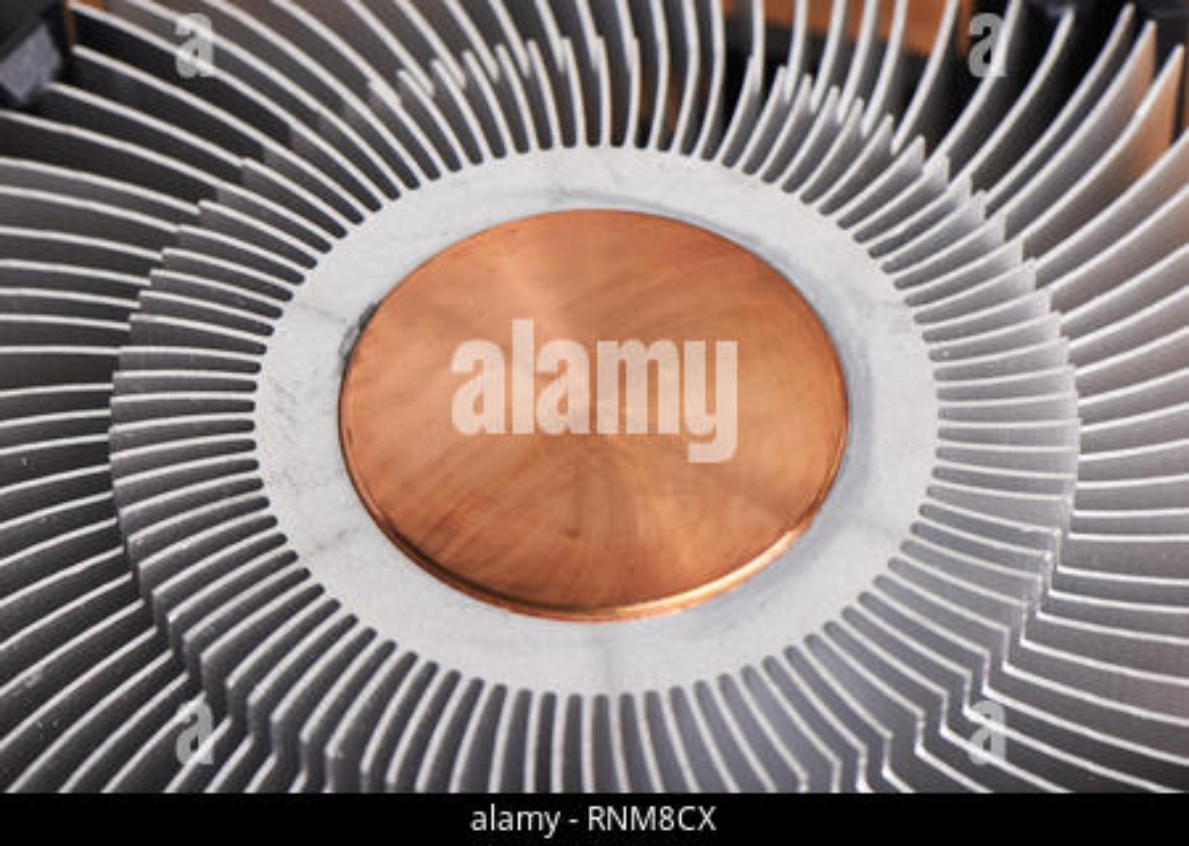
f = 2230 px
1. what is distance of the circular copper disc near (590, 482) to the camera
Its depth is about 132 mm.
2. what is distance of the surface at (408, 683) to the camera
Its depth is about 126 mm.
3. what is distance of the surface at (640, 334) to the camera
Its depth is about 137 mm.
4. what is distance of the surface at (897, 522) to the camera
Its depth is about 131 mm.
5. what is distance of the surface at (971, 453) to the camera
Its depth is about 134 mm.
